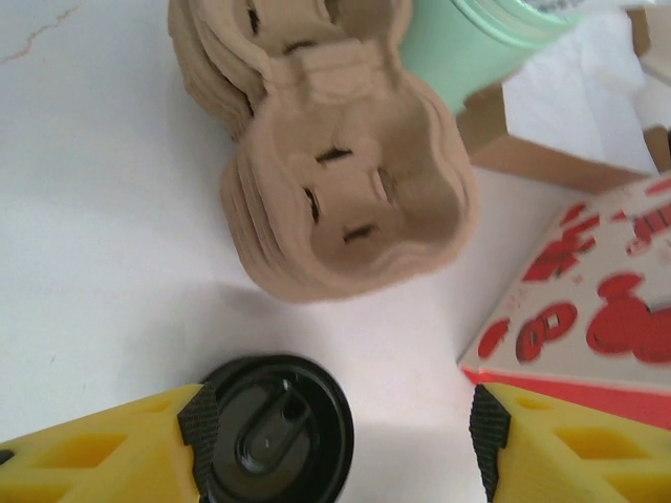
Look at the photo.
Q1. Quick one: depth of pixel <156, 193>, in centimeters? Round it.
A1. Pixel <156, 193> sits about 26 cm away.

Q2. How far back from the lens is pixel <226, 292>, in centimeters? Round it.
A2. Roughly 27 cm from the viewpoint.

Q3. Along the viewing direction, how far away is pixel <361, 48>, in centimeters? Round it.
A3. Estimated at 20 cm.

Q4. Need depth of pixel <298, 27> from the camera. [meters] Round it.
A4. 0.24 m or so.

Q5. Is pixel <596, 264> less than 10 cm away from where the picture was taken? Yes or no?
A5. No

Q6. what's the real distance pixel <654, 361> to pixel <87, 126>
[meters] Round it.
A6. It's about 0.34 m.

